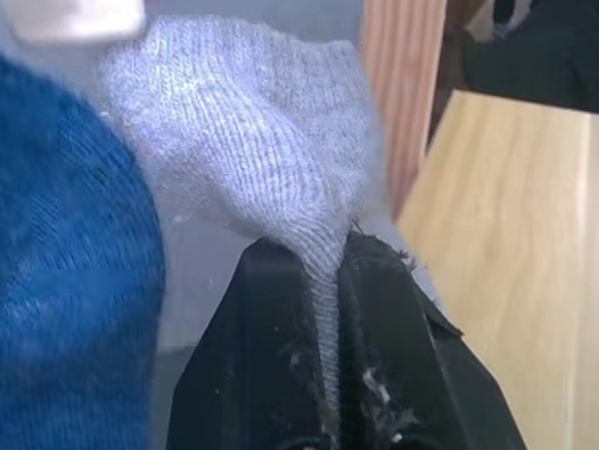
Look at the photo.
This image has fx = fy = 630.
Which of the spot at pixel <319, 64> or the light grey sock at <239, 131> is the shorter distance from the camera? The light grey sock at <239, 131>
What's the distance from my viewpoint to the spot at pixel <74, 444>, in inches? 3.6 inches
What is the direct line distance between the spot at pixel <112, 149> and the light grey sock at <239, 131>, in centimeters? 2.2 centimeters
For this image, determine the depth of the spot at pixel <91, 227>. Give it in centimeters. 9.5 centimeters
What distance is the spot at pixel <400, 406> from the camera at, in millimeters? 65 millimeters
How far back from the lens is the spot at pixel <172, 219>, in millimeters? 96 millimeters
